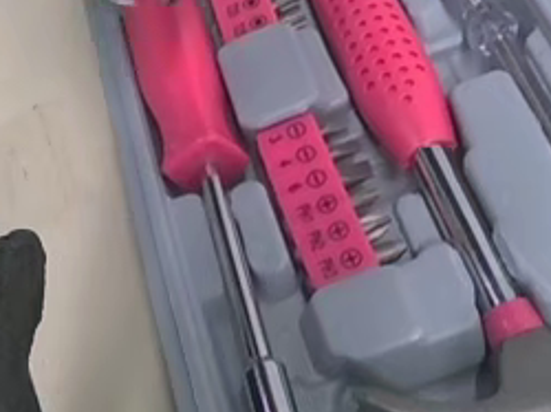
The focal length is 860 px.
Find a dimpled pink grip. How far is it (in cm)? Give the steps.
Location: (386, 67)
Edge pixels: (327, 38), (400, 5)
Span in pixels = √((400 − 327)² + (38 − 5)²) = 80 px
True span ≈ 2.1 cm
Distance = focal length × true span ÷ span in pixels = 860 × 2.1 ÷ 80 = 22.6 cm
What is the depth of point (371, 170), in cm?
21.3
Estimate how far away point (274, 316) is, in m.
0.203
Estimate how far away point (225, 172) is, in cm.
21.7
